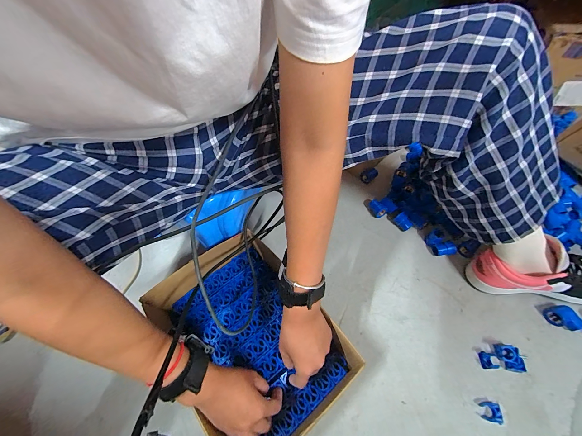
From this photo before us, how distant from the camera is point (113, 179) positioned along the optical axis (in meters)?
0.312

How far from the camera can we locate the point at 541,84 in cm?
35.2

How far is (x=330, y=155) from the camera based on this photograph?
0.872 ft

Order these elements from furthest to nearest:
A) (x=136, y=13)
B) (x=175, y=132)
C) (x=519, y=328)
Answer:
(x=519, y=328) > (x=175, y=132) > (x=136, y=13)

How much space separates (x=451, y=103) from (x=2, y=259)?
1.536 feet

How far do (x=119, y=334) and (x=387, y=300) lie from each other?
1.511ft

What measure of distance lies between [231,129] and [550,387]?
673 millimetres

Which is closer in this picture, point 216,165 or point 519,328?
point 216,165

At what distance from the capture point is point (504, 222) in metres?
0.435

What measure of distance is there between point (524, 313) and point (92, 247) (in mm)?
734

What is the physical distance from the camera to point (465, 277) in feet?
1.831

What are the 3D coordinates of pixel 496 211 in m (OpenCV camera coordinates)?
(0.333, -0.011, 0.429)

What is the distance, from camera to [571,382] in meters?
0.457

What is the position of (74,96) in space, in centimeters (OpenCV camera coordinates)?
(-13.7, -7.7, 16.8)

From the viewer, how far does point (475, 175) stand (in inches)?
16.19

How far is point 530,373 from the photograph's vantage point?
466 mm

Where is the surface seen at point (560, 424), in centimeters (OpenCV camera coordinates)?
(43.8, 33.5, 43.0)

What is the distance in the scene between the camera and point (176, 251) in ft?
2.018

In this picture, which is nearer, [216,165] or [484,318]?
[216,165]

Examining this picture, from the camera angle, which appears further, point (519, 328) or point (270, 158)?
point (519, 328)

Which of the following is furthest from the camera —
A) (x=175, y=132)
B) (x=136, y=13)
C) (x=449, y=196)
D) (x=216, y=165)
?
(x=449, y=196)

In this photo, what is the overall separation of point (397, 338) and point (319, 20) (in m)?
0.515

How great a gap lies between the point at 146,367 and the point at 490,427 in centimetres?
52.9
